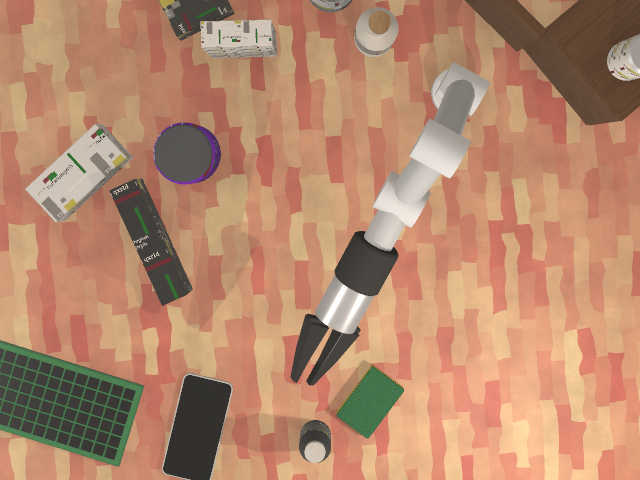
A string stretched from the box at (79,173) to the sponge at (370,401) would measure 0.55 m.
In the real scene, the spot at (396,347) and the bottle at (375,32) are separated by 0.51 m, point to point.
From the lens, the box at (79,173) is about 2.07 m away.
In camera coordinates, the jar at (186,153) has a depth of 2.01 m.
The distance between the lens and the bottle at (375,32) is 1.91 m.
